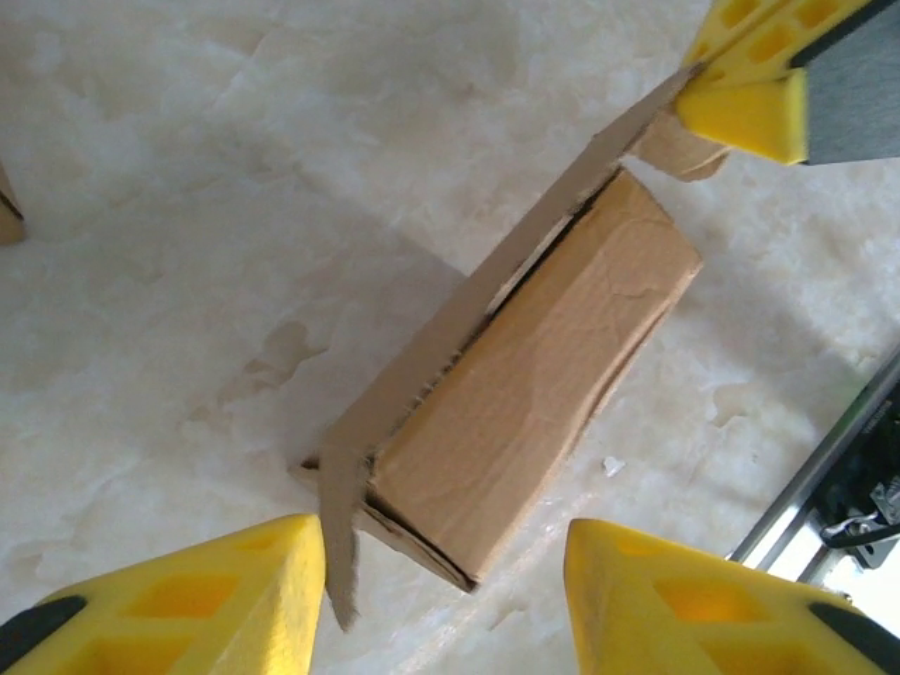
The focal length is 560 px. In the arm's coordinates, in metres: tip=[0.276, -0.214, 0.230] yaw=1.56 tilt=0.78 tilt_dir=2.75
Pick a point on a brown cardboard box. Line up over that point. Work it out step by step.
Brown cardboard box: pixel (445, 450)
Going straight down, the gripper lands at: (363, 521)
Gap right in the image ≈ 0.021 m
Gap up in the image ≈ 0.020 m
Image right, in the arm's axes = (cos(yaw), sin(yaw)) = (cos(1.56), sin(1.56)) = (0.011, 1.000)
Image up, in the arm's axes = (-sin(yaw), cos(yaw)) = (-1.000, 0.011)
Move = gap right × image right + gap up × image up = 0.021 × (0.011, 1.000) + 0.020 × (-1.000, 0.011) = (-0.020, 0.021) m
Goal = tip + move = (0.276, -0.214) + (-0.020, 0.021) = (0.256, -0.193) m
Length of the move = √((-0.020)² + 0.021²) = 0.029 m
Already lined up (within 0.02 m)? 0.029 ≥ 0.02, so no
